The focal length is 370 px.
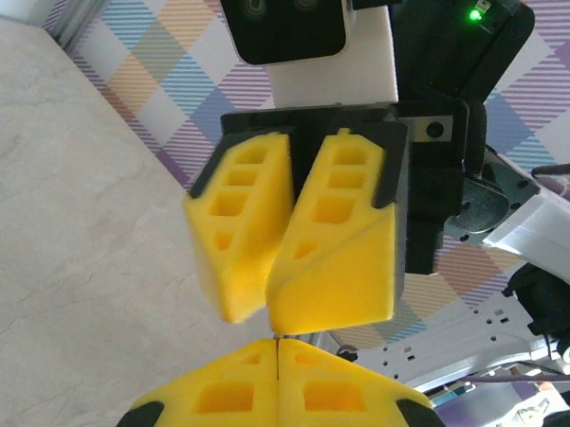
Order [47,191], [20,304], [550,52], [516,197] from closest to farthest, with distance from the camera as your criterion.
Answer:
1. [516,197]
2. [20,304]
3. [47,191]
4. [550,52]

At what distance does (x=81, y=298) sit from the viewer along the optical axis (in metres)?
0.40

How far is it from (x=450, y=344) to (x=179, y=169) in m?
0.61

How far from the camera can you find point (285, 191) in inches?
4.88

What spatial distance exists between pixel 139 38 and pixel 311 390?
2.703 ft

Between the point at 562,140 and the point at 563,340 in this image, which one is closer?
the point at 563,340

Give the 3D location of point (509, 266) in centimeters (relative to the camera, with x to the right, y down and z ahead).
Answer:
(41.6, 9.9, 69.3)

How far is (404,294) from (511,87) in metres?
0.41

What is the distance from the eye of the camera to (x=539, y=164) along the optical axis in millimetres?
629

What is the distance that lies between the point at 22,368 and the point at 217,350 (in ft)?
0.80

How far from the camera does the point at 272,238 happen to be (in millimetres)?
115

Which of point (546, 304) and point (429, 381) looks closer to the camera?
point (546, 304)

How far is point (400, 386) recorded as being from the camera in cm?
6.8

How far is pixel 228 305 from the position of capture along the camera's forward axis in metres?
0.09

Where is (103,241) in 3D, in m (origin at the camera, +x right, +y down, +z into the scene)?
(-0.237, 0.037, 0.478)

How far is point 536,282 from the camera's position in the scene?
0.39m

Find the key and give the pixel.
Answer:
[278, 339]

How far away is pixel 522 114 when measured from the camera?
615 mm
